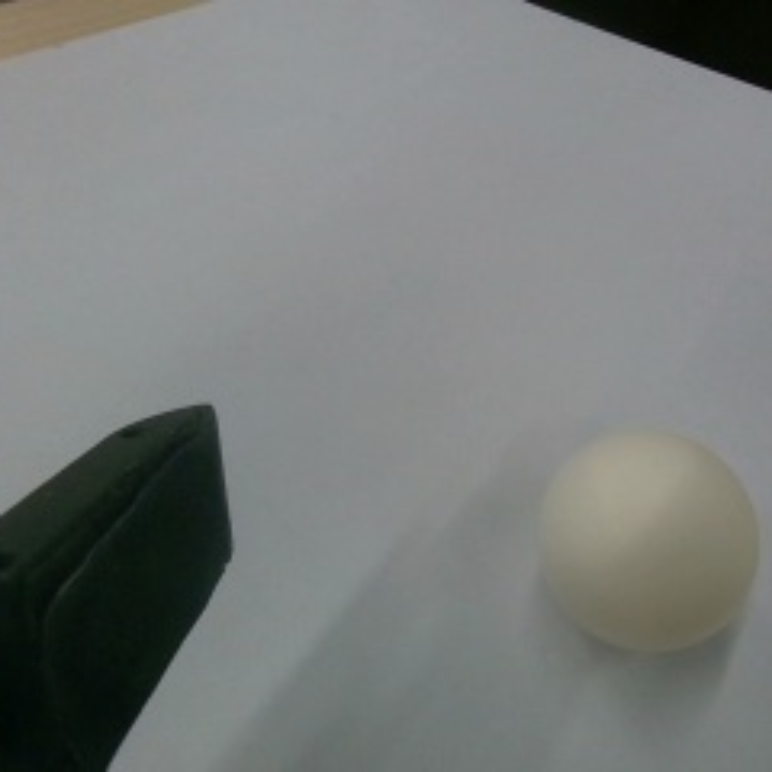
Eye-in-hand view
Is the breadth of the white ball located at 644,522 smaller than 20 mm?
No
